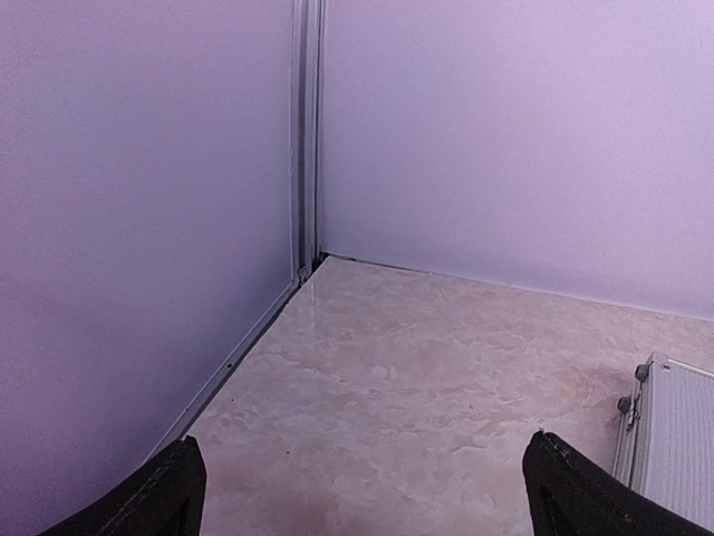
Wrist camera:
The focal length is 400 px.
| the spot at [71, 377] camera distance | 192 millimetres |
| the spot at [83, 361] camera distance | 201 millimetres |
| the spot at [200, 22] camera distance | 248 millimetres |
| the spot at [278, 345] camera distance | 353 millimetres |
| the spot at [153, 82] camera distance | 223 millimetres |
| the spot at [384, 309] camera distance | 412 millimetres |
